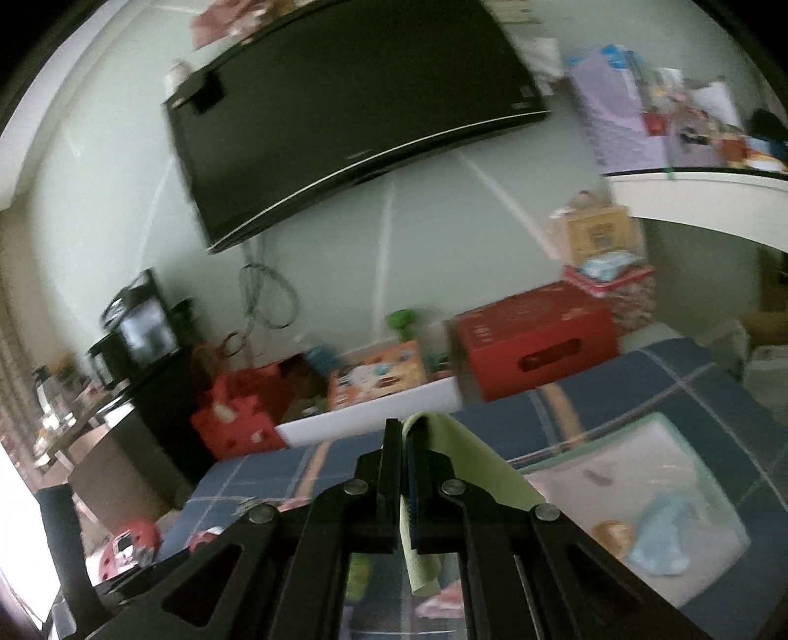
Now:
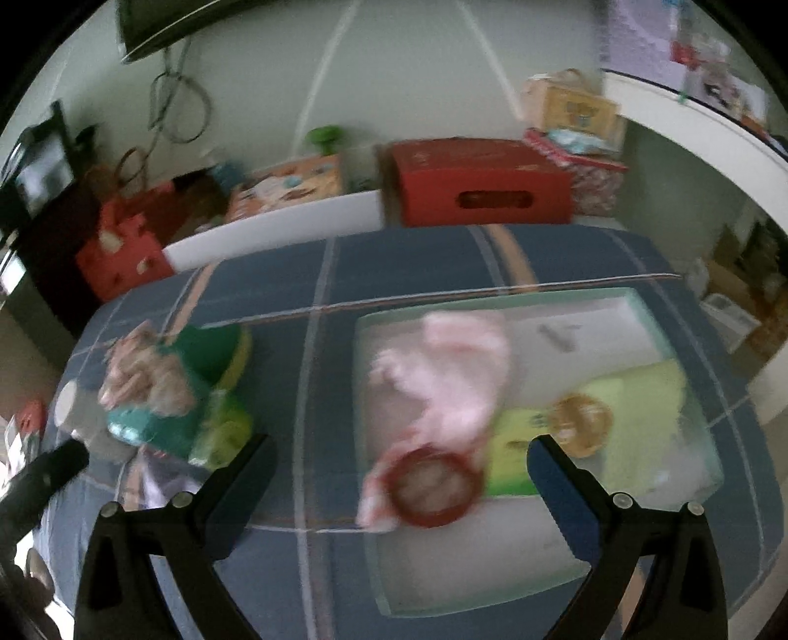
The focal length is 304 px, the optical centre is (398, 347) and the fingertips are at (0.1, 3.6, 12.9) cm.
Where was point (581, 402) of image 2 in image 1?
[611, 525]
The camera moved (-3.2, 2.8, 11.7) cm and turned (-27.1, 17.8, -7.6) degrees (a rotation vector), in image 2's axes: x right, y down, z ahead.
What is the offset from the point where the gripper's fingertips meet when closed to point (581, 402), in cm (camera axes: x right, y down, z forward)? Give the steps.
Match in image 1: (611, 525)
Lens distortion: too large to triangulate
Estimated depth ≈ 20.5 cm
Right of the camera ≈ 14.4 cm
Down from the camera ≈ 4.4 cm
Offset = (right, down, depth) - fingertips = (14.4, 4.4, 20.5) - (0.1, 3.6, 12.9) = (14.3, 0.8, 7.6) cm
Would closing now pinch that exact spot? no
